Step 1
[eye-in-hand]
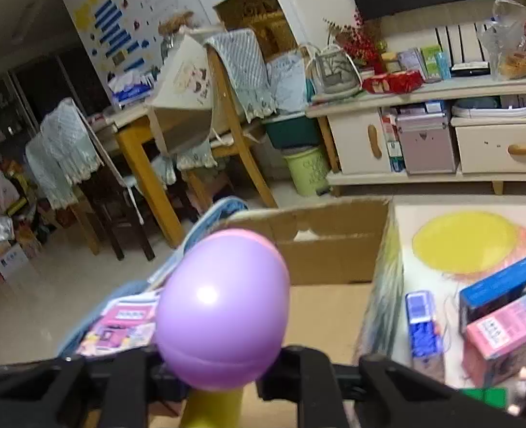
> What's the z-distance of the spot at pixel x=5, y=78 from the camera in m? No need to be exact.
3.2
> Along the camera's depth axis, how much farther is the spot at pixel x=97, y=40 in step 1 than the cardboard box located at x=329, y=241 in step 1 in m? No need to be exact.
2.0
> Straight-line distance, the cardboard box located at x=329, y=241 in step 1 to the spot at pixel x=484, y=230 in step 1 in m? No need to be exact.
0.2
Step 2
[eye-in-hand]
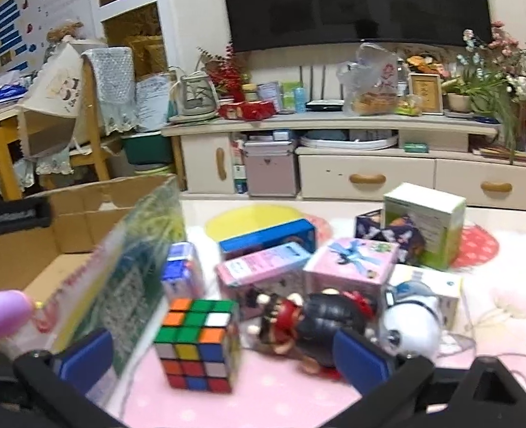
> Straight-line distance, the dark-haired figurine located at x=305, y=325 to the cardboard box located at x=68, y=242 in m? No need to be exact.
0.4
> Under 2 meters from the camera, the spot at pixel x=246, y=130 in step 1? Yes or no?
yes
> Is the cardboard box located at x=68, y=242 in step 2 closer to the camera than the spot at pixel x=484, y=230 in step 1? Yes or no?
no
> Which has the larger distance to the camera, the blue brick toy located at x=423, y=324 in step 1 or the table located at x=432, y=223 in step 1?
table
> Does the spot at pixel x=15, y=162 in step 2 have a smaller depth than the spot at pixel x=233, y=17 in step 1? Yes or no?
yes
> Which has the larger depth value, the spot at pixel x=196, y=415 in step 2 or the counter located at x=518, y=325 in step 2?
counter located at x=518, y=325 in step 2
